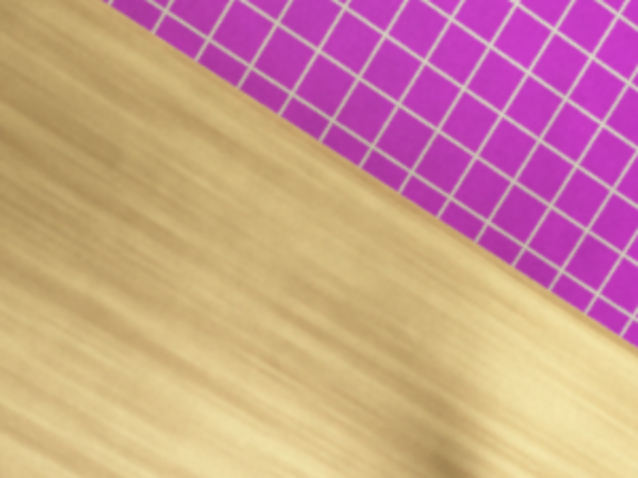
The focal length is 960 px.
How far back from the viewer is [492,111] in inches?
36.23

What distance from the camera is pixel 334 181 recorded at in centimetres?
17.7

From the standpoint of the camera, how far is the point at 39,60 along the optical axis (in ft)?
0.527

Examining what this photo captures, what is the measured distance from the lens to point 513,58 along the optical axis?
921 mm

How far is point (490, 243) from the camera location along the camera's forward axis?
93.1cm
